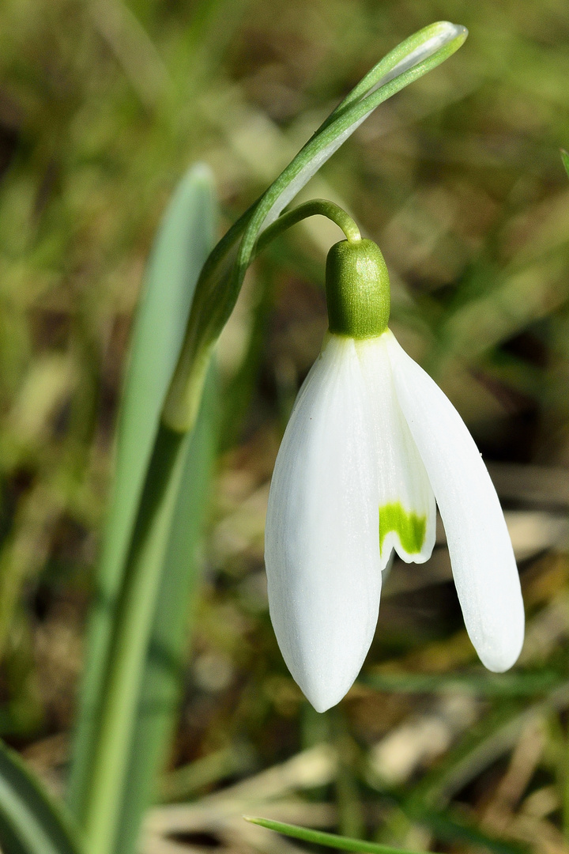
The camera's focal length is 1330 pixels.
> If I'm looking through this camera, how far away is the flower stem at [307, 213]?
7.3 cm
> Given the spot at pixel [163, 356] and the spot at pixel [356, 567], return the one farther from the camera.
the spot at pixel [163, 356]
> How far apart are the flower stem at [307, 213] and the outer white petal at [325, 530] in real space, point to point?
1.7 cm
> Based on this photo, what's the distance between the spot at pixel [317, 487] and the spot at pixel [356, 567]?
0.5 cm
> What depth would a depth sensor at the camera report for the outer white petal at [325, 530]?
7.1 cm
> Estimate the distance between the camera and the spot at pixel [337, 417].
7.2 cm
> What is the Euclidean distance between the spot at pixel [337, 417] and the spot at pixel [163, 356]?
3.5 cm
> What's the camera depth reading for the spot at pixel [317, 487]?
7.2 cm
